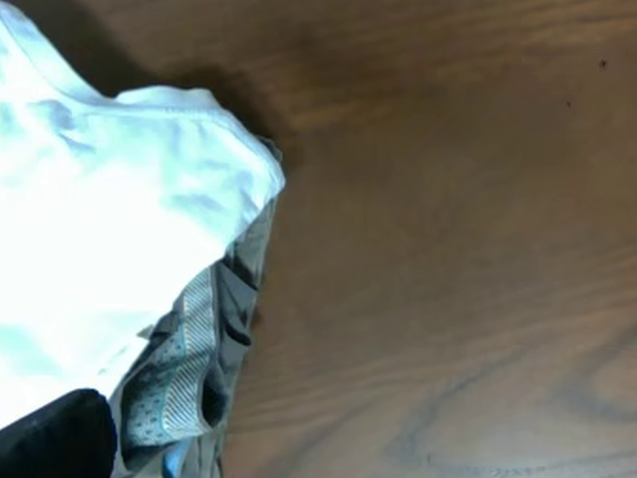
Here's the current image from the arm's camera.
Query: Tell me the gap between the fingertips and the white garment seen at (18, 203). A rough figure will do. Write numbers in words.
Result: twenty-nine centimetres
